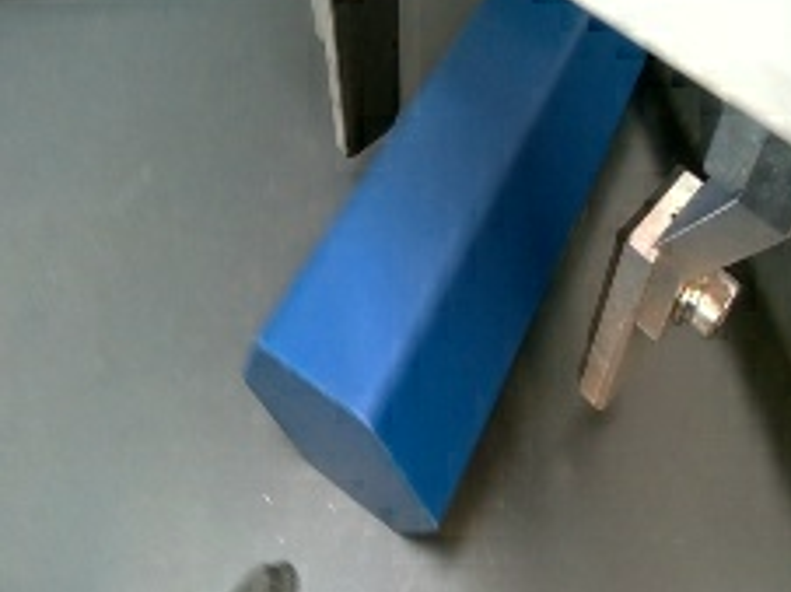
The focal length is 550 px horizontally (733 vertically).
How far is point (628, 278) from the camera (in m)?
0.113
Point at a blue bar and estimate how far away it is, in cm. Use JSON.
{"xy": [386, 359], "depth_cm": 9.8}
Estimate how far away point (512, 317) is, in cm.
12.2
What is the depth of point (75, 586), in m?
0.129
